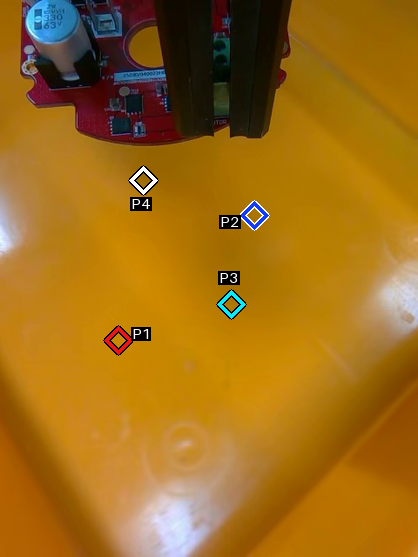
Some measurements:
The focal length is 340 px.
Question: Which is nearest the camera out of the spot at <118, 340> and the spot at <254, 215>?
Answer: The spot at <118, 340> is nearer.

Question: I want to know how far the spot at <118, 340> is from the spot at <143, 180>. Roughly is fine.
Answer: Around 9 cm, point to point.

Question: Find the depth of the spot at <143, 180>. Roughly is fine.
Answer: Close to 19 cm.

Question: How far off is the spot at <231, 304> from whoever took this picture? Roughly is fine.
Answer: It's 17 cm away.

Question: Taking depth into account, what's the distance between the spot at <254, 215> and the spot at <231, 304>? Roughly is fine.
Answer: ~5 cm

